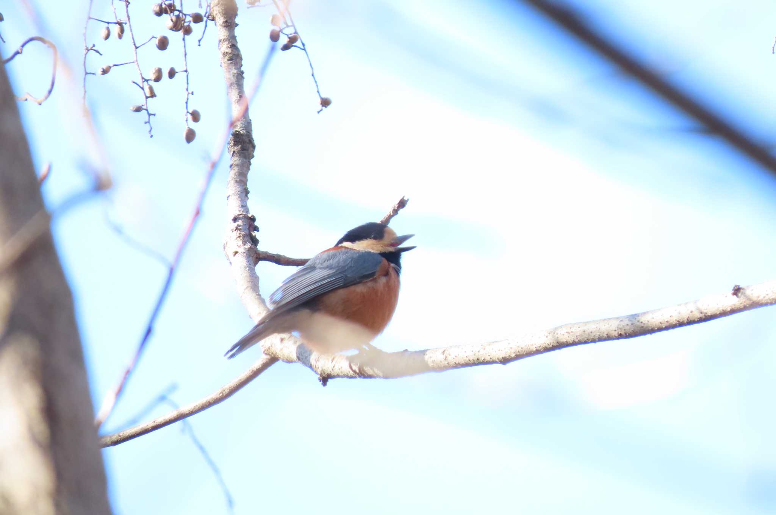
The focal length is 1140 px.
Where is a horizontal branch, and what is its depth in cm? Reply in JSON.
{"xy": [191, 407], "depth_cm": 56.8}
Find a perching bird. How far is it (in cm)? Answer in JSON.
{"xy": [337, 293], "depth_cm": 68.7}
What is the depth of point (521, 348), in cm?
47.9
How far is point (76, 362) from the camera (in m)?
0.342
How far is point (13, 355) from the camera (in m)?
0.338
